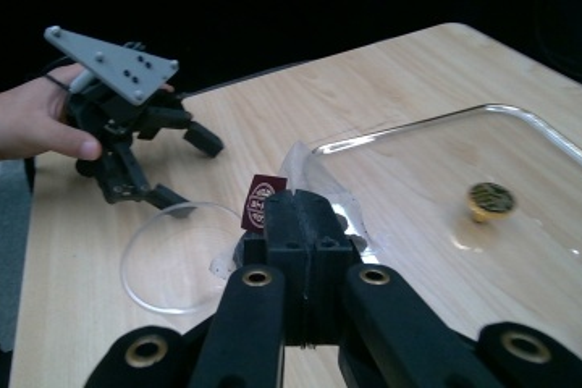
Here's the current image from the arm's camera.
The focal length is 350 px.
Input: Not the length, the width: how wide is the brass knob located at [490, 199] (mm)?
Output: roughly 33 mm
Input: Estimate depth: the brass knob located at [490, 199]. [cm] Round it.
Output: Roughly 27 cm.
